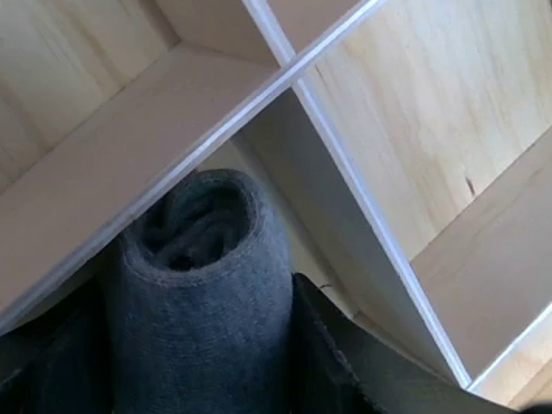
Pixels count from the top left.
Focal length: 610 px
the depth at the rolled socks at (199, 379), in cm? Return JSON. Answer: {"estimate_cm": 11.5}
For this image, determine the depth of pixel (403, 234). [cm] Return JSON. Answer: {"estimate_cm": 20.0}
So how far away from us is pixel (388, 366) in this picture, in cm? Return JSON. Answer: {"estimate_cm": 9.0}
What's the length of the vector from pixel (36, 329) to pixel (403, 234), in cm? Return JSON. Answer: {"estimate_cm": 13.0}
Does pixel (70, 315) fall at a range of less than 20 cm from the camera? Return JSON. Answer: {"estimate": true}
